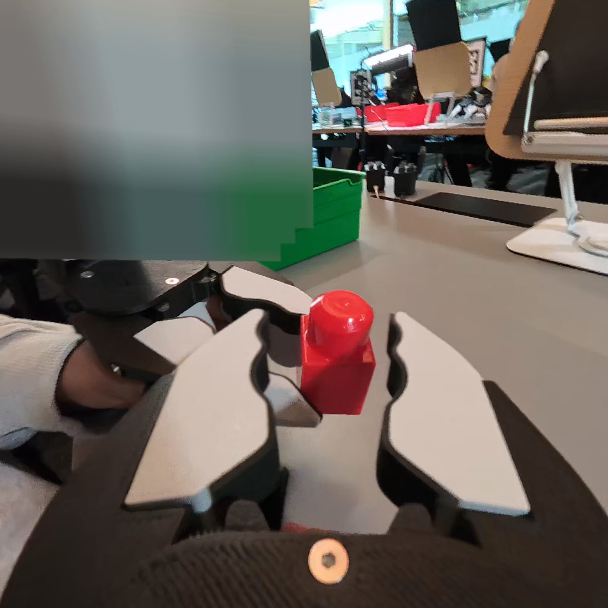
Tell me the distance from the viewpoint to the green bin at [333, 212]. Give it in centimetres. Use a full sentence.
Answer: Along the camera's viewing axis, the green bin at [333, 212] is 51.5cm out.
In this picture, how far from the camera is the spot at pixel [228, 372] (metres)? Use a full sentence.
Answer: The depth of the spot at pixel [228, 372] is 0.094m.
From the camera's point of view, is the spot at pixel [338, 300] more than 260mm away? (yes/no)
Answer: No
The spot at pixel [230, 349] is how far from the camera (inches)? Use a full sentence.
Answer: The distance between the lens and the spot at pixel [230, 349] is 4.1in.
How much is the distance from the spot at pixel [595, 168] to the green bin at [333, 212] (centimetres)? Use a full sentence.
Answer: The distance from the spot at pixel [595, 168] to the green bin at [333, 212] is 197.6cm.
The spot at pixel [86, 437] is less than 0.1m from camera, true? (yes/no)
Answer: No
